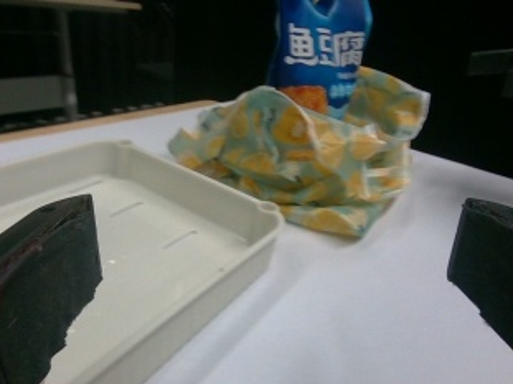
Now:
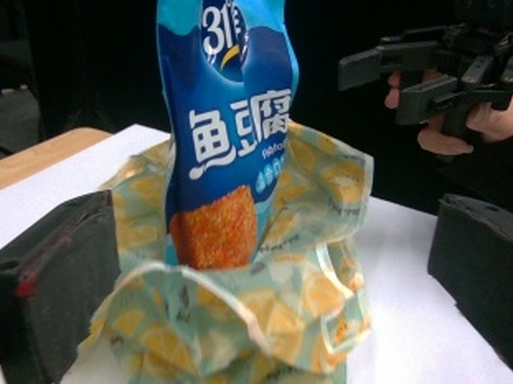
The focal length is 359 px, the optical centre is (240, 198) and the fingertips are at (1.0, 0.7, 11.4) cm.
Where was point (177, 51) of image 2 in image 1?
out of view
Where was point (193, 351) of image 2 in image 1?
[272, 154]
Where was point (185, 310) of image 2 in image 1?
[272, 122]
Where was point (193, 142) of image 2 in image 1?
[290, 41]
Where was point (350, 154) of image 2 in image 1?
[410, 90]
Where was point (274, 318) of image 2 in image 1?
[326, 135]
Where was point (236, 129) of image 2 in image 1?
[320, 45]
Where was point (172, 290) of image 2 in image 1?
[267, 106]
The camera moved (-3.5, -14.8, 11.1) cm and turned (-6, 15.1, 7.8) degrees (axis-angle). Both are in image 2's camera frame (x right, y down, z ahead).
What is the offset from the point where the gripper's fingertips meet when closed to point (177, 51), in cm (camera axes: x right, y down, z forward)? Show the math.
Match in image 1: out of view, so can't triangulate
Estimated depth ≈ 17.8 cm
Right of the camera = (x - centre x) · depth / focal length = (177 - 240) · 17.8 / 359 = -3.1 cm
Down from the camera = (y - centre y) · depth / focal length = (51 - 198) · 17.8 / 359 = -7.3 cm
Offset = (right, down, depth) - fingertips = (-3.1, -7.3, 17.8) - (1.0, 0.7, 11.4) = (-4.1, -8.0, 6.4) cm
Between the fingers? no
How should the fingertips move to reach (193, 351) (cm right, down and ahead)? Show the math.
Match in image 1: (272, 154)
Lens distortion: small
Corrected for the turn = (272, 154) rotated by (6, -15.1, -7.8) degrees = (167, 117)
Disparity in y = 117 - 351 = -234 px
Pixels from centre = 117 - 198 = -81 px
Depth = (focal length · move down - pixels from centre · move ahead) / disparity = (359 · (-14.8) - (-81) · 11.1) / (-234) = (-5313.2 - (-899.1)) / (-234) = -4414.1 / (-234) = 18.9 cm
Right of the camera = (x - centre x) · depth / focal length = (193 - 240) · 18.9 / 359 = -2.5 cm
Down from the camera = (y - centre y) · depth / focal length = (351 - 198) · 18.9 / 359 = 8.1 cm
Offset = (right, down, depth) - fingertips = (-2.5, 8.1, 18.9) - (1.0, 0.7, 11.4) = (-3.5, 7.4, 7.5) cm
Between the fingers? no
